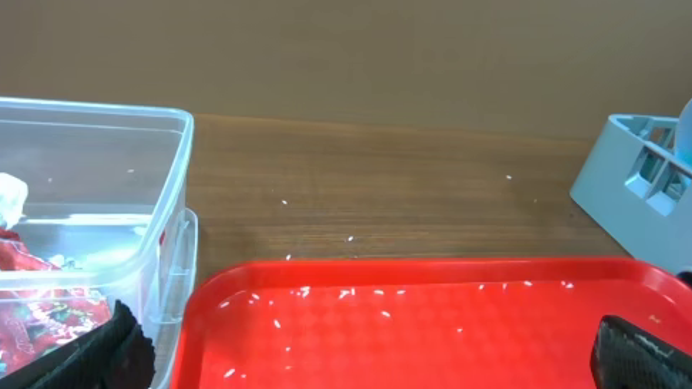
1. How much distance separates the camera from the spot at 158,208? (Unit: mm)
245 mm
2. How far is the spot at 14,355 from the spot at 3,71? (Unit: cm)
42.9 cm
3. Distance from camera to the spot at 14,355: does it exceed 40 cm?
No
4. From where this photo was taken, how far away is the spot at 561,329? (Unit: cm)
34.2 cm
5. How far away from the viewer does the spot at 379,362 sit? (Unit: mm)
300 mm
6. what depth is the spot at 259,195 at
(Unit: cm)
45.6 cm
